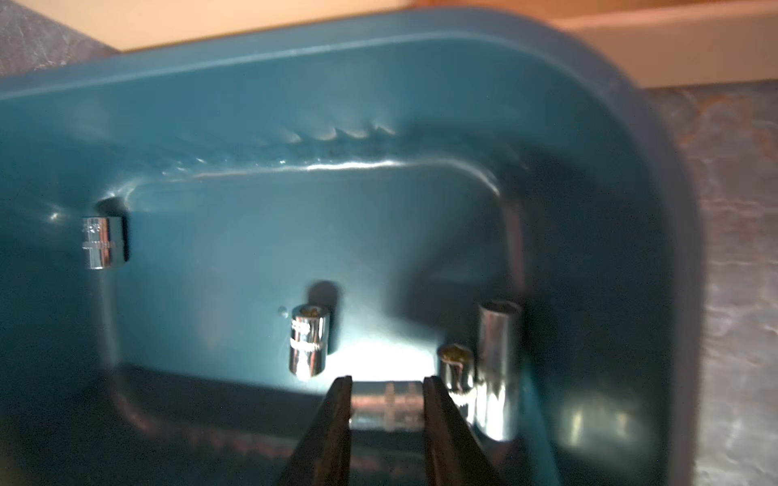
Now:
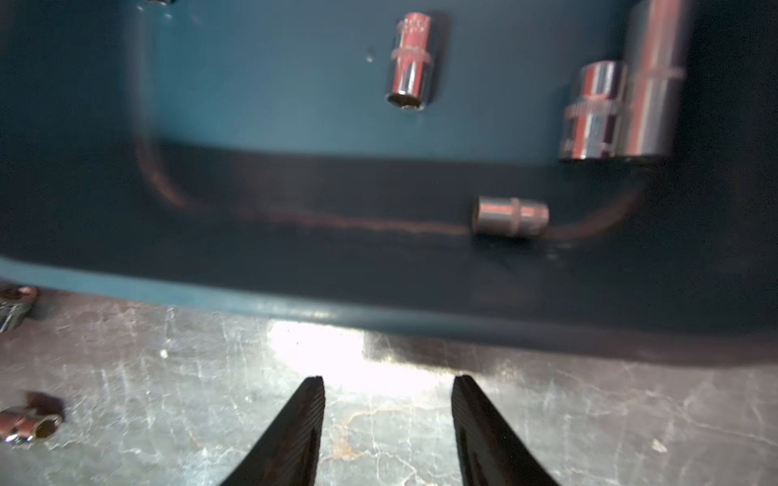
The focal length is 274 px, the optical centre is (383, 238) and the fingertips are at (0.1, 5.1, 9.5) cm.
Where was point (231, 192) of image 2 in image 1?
[181, 410]
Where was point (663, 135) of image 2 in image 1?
[508, 426]
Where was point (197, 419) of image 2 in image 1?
out of view
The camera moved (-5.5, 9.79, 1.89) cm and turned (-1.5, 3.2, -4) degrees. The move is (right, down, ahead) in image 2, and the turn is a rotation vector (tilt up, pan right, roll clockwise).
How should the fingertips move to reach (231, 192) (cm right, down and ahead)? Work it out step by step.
In image 1: (181, 410)
Lens distortion: small
Corrected for the turn = (181, 410) rotated by (1.5, -3.2, 4) degrees = (148, 392)
Disparity in y = 392 - 192 = 200 px
Pixels from centre = 392 - 238 = 154 px
Depth = (focal length * move down - pixels from centre * move ahead) / disparity = (274 * 9.79 - 154 * 1.89) / 200 = (2682.46 - 291.06) / 200 = 2391.4 / 200 = 12.0 cm
Right of the camera = (x - centre x) * depth / focal length = (231 - 383) * 12.0 / 274 = -6.7 cm
Down from the camera = (y - centre y) * depth / focal length = (192 - 238) * 12.0 / 274 = -2.0 cm
From the fingertips = (right, down, depth) - fingertips = (-6.7, -2.0, 12.0) - (0.1, 5.1, 9.5) = (-6.8, -7.1, 2.5) cm
Between the fingers? no
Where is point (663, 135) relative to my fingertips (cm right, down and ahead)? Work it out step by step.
In image 1: (508, 426)
Lens distortion: small
Corrected for the turn = (508, 426) rotated by (1.5, -3.2, 4) degrees = (475, 419)
Disparity in y = 419 - 135 = 284 px
Pixels from centre = 419 - 238 = 181 px
Depth = (focal length * move down - pixels from centre * move ahead) / disparity = (274 * 9.79 - 181 * 1.89) / 284 = (2682.46 - 342.09) / 284 = 2340.37 / 284 = 8.2 cm
Right of the camera ~ 8.5 cm
Down from the camera ~ -2.9 cm
From the fingertips = (right, down, depth) - fingertips = (8.5, -2.9, 8.2) - (0.1, 5.1, 9.5) = (8.4, -8.0, -1.3) cm
Between the fingers? no
